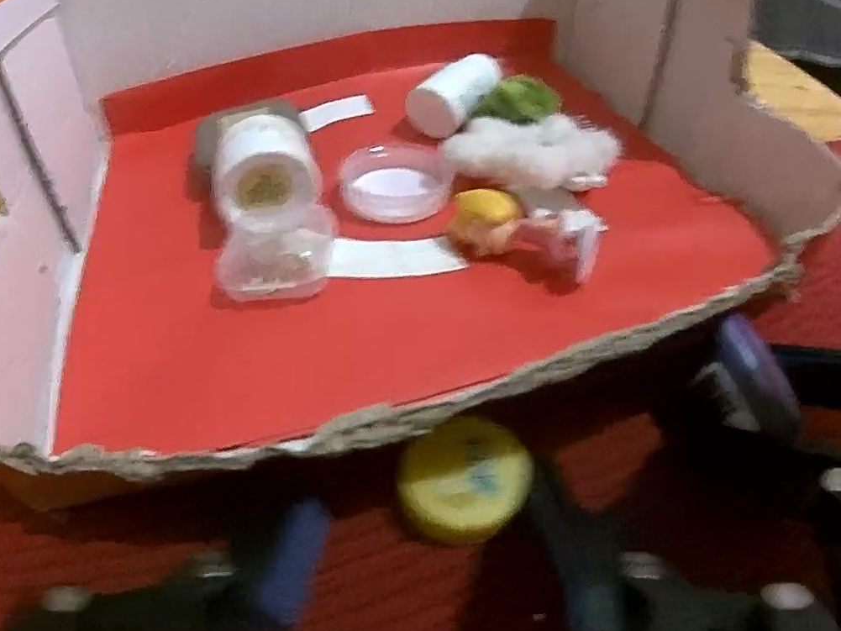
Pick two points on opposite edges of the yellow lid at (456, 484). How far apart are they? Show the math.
Real size ≈ 3.1 cm
Opposite edges: (411, 521), (515, 438)
Size in pixels = √((515 − 411)² + (521 − 438)²) = 133 px
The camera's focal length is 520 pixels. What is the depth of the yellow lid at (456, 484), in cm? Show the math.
Depth = focal length × real size / size in pixels = 520 × 3.1 / 133 = 12.1 cm
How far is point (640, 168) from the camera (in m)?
0.201
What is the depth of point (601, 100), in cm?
24.7
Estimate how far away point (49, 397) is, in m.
0.124
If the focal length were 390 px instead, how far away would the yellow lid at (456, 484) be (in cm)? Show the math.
Depth = focal length × real size / size in pixels = 390 × 3.1 / 133 = 9.1 cm
